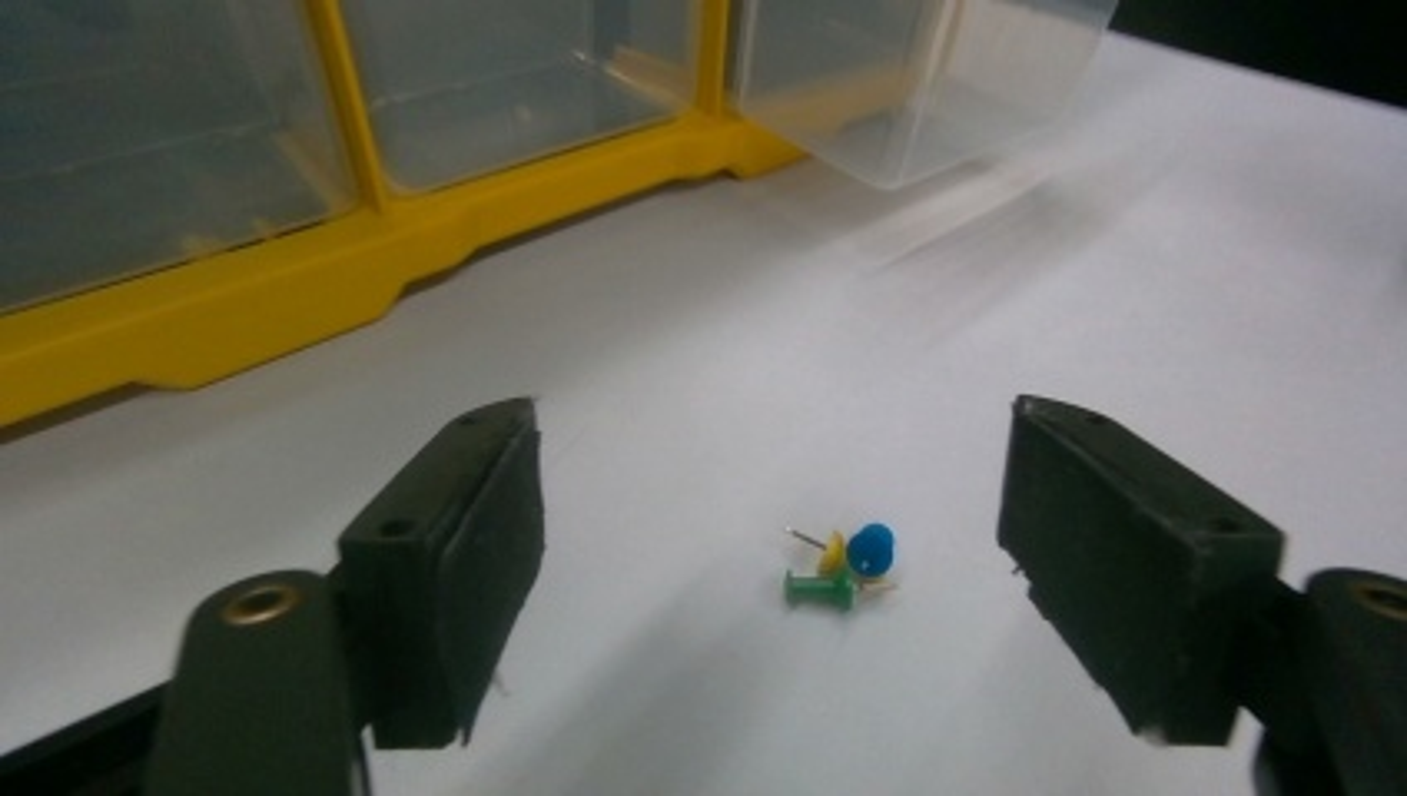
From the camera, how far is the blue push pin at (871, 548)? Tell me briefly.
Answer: About 14.5 cm from the camera.
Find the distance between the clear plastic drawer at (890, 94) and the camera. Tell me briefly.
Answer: The depth is 20.5 cm.
